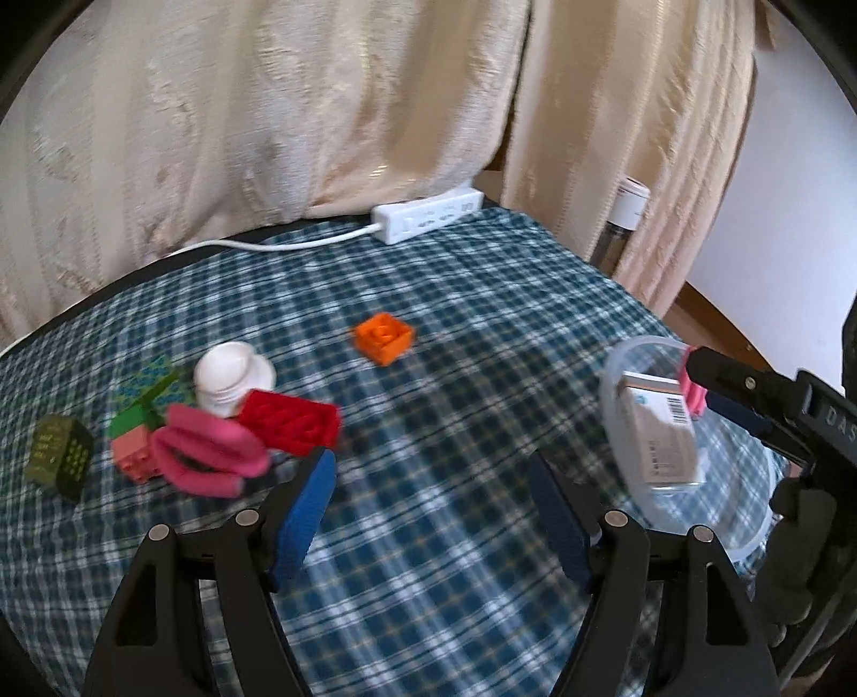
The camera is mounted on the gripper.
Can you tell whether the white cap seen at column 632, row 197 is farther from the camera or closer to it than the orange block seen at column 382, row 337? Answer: Farther.
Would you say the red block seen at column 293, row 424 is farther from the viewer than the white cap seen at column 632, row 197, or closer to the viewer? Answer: Closer.
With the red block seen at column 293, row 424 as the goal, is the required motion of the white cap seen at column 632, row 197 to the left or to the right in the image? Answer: Left.
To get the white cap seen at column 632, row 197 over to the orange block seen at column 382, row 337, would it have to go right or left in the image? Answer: Left.
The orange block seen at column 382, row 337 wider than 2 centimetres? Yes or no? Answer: Yes.
